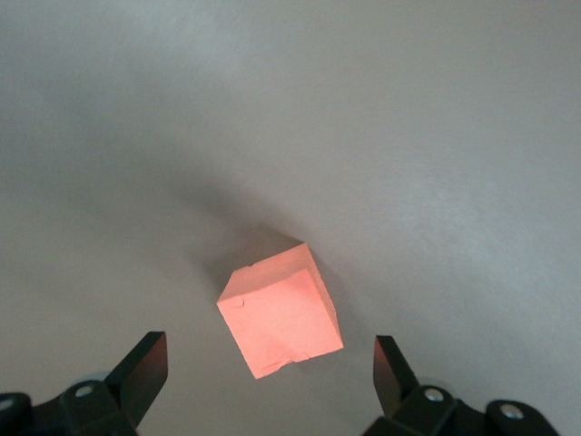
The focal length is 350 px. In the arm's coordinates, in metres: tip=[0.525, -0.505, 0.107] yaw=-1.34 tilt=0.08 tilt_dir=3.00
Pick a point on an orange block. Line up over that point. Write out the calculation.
Orange block: pixel (280, 309)
Spot straight below the gripper: (278, 310)
Error right in the picture ≈ 0.000 m
Error up in the picture ≈ 0.001 m
Picture right, in the arm's axes = (cos(yaw), sin(yaw)) = (cos(-1.34), sin(-1.34)) = (0.229, -0.973)
Picture up, in the arm's axes = (-sin(yaw), cos(yaw)) = (0.973, 0.229)
Move = error right × picture right + error up × picture up = 0.000 × (0.229, -0.973) + 0.001 × (0.973, 0.229) = (0.001, 0.000) m
Goal = tip + move = (0.525, -0.505) + (0.001, 0.000) = (0.526, -0.505) m
Length of the move = √(0.001² + 0.000²) = 0.001 m
Already lined up (within 0.02 m)? 0.001 < 0.02, so yes
